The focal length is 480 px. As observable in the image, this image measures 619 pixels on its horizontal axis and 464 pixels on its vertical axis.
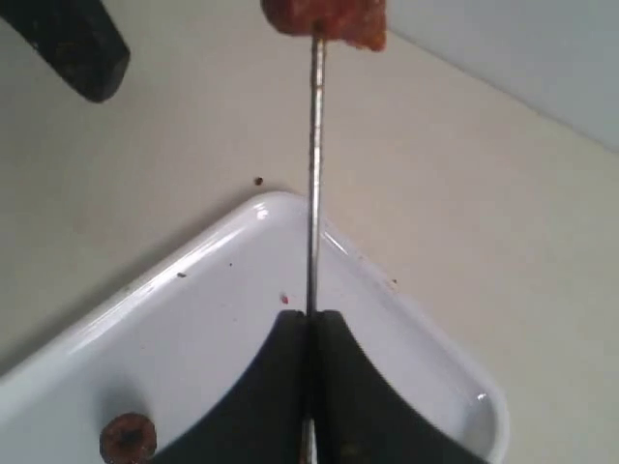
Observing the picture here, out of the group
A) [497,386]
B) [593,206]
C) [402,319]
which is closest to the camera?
[497,386]

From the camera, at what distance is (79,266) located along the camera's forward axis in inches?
11.82

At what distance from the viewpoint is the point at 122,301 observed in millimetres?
277

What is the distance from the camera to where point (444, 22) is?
32.7 cm

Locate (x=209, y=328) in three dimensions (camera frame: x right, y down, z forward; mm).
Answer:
(-56, 65, 269)

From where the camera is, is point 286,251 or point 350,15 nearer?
point 350,15

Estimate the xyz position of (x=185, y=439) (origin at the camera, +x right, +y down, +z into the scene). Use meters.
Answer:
(-0.017, 0.031, 0.066)

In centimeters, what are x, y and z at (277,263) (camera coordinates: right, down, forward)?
(-1.9, 3.0, 28.5)

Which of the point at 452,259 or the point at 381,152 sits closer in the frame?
the point at 452,259

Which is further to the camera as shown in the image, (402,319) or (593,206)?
(593,206)

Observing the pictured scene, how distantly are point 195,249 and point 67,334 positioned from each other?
3.29 inches

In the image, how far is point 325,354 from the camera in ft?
0.30

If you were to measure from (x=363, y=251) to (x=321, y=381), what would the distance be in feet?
0.64

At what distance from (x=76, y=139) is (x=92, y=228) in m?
0.08

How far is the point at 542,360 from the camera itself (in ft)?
0.79

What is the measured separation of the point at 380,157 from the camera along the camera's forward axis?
0.32 m

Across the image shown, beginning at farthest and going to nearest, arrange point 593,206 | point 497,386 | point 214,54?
point 214,54
point 593,206
point 497,386

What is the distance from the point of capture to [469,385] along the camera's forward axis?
0.780 feet

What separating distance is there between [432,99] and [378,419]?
0.975 feet

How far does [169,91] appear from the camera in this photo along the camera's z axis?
1.212 ft

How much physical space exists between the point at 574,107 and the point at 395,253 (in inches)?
5.73

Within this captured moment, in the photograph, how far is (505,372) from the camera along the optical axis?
0.24 metres

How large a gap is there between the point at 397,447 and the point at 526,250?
23.5cm
